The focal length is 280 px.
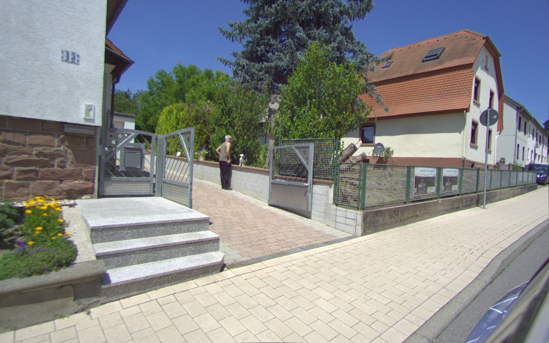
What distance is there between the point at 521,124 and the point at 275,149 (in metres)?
33.6

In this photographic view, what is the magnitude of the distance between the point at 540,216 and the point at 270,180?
8.44 meters

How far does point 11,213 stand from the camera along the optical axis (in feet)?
10.1

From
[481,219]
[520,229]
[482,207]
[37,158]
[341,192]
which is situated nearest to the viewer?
[37,158]

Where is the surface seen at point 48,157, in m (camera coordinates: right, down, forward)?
(-3.31, -0.15, 4.23)

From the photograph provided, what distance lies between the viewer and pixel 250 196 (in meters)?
7.99

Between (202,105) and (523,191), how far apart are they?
716 inches

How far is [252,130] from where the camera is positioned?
994 centimetres

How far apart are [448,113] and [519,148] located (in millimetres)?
16924

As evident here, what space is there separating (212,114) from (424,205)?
750 cm

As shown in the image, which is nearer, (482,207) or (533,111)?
(482,207)

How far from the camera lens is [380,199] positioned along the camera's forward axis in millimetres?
6472

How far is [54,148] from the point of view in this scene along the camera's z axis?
4.27 meters

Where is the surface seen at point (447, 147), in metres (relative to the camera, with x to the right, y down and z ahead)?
(11.29, -1.31, 18.12)

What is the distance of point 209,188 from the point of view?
8440mm

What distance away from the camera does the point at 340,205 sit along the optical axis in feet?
19.4

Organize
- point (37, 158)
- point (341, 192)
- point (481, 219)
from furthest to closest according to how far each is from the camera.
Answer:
point (481, 219) → point (341, 192) → point (37, 158)

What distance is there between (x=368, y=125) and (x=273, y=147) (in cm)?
1742

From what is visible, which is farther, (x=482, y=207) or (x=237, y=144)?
(x=482, y=207)

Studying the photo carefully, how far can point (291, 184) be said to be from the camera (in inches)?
263

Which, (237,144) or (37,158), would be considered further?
(237,144)

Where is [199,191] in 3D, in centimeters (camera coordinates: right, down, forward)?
(-198, 60, 782)

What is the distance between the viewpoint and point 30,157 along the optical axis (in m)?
4.11
